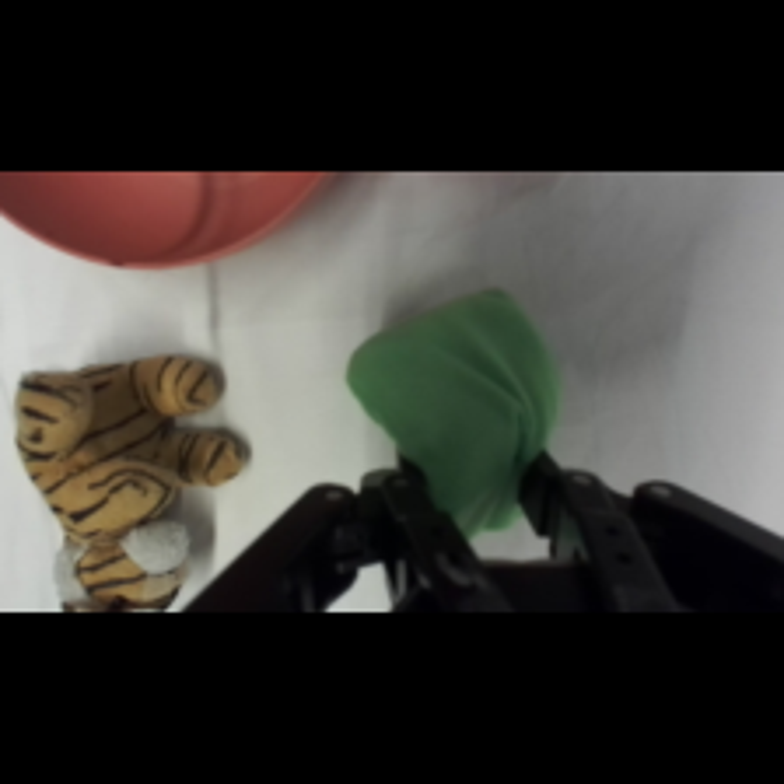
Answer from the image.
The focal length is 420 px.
**Question:** Can the hand, opened 6 in, get around the green triangle located at (x=463, y=411)? Write 1 for yes and 0 for no.
**Answer:** 1

**Question:** From this vantage point, how far off is the striped tiger toy located at (x=124, y=460) (inches)?
**Answer:** 7.2 in

**Question:** The pink bowl located at (x=148, y=215) is how far from the camera (inches)?
**Answer:** 7.3 in

**Question:** For this image, determine the depth of the green triangle located at (x=463, y=411). In inches, please.
**Answer:** 5.5 in

